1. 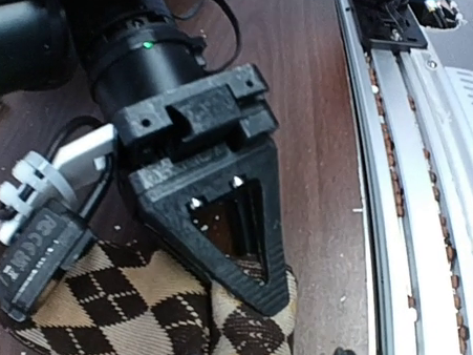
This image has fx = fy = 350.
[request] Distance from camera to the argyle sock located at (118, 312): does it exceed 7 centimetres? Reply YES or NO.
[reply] YES
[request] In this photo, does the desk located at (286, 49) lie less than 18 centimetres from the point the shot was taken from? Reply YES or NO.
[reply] NO
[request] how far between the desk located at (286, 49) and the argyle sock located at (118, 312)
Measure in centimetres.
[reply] I get 26.1 centimetres.
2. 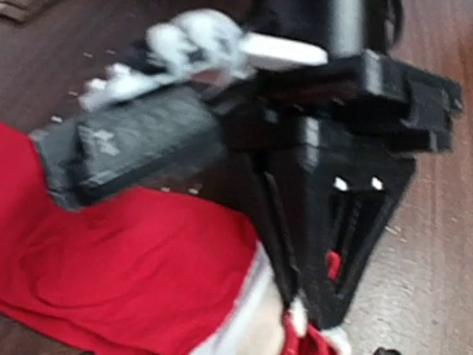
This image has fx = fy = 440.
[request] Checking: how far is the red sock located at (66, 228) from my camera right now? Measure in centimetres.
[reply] Roughly 19.1 centimetres.
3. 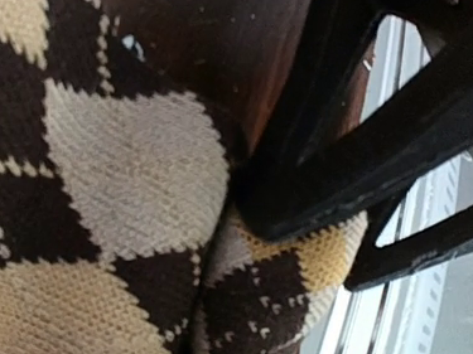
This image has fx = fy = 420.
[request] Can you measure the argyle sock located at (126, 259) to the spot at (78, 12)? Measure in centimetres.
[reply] approx 4.6 centimetres
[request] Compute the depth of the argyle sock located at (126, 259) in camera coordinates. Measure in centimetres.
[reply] 7.3 centimetres, roughly.
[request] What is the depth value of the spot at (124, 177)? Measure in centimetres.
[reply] It's about 7.6 centimetres away.
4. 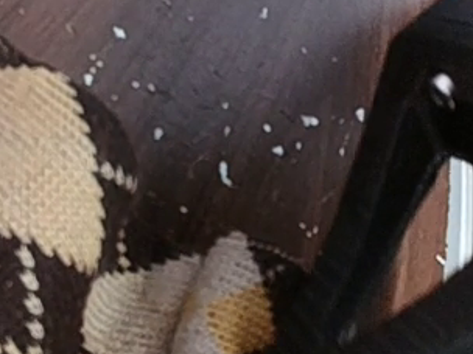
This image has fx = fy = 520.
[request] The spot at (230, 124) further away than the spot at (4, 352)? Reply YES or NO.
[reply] YES
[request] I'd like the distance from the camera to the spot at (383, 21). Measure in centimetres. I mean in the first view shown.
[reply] 31.4 centimetres or so.
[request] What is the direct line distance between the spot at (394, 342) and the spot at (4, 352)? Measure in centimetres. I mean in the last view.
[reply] approx 5.7 centimetres
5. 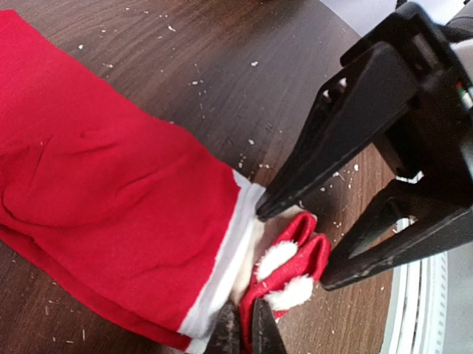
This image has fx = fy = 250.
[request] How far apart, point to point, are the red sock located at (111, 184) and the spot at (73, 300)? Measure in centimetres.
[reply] 4.8 centimetres
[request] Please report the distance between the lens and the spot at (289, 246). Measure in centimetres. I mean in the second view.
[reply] I'd estimate 16.9 centimetres.
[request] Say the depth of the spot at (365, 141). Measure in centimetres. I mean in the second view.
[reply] Its depth is about 15.3 centimetres.
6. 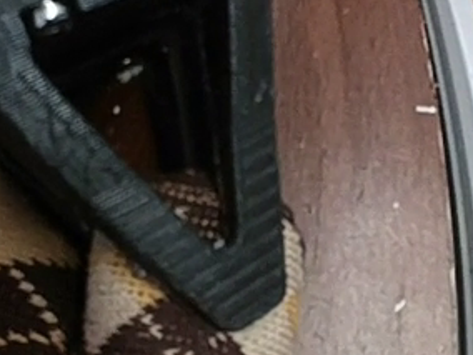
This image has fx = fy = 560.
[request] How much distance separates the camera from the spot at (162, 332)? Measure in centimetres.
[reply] The depth is 9.2 centimetres.
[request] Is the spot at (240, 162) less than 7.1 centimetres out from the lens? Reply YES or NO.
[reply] NO
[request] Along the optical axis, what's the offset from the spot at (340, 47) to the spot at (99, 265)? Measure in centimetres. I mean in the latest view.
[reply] Estimated -6.7 centimetres.
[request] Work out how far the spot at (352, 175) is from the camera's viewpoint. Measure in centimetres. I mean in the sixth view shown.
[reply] Roughly 14.2 centimetres from the viewpoint.
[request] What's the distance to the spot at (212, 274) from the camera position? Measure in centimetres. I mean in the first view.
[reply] Its depth is about 14.7 centimetres.
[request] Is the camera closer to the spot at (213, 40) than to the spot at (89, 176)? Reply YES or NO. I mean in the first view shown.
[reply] NO
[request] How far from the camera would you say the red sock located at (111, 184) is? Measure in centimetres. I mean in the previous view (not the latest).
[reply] It's 8.6 centimetres away.
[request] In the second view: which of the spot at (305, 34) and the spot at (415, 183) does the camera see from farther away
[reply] I think the spot at (415, 183).
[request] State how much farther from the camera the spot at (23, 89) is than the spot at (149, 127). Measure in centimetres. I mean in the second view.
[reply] It's 12.8 centimetres farther away.
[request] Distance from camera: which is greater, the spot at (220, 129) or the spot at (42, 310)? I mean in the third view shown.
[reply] My answer is the spot at (220, 129).
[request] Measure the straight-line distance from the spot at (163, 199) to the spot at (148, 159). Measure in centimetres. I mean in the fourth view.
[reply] It's about 1.0 centimetres.
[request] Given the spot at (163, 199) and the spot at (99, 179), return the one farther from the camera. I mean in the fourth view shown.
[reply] The farther one is the spot at (163, 199).
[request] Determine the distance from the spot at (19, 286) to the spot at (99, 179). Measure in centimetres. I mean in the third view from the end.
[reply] Estimated: 2.1 centimetres.
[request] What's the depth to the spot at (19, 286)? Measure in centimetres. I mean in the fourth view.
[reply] That's 6.9 centimetres.
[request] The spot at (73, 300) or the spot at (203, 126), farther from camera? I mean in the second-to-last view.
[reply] The spot at (203, 126) is the more distant one.
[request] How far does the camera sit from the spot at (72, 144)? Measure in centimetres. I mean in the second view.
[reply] 10.8 centimetres.
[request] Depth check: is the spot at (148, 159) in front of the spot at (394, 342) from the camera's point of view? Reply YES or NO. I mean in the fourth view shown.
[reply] NO
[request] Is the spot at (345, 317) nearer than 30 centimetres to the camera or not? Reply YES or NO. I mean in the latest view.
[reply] YES
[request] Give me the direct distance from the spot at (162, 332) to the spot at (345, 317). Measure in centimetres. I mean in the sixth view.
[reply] Around 5.1 centimetres.
